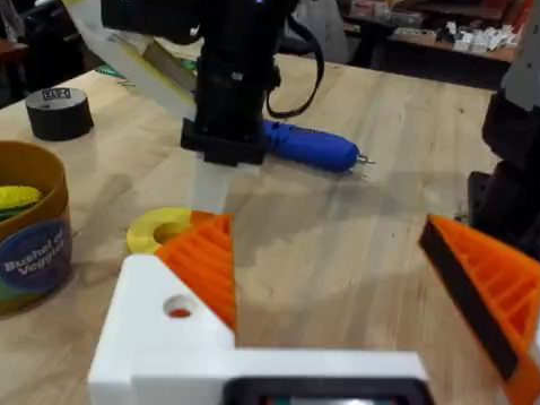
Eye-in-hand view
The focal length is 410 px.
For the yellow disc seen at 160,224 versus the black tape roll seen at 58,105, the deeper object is the black tape roll.
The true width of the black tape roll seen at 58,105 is 8.1 centimeters.
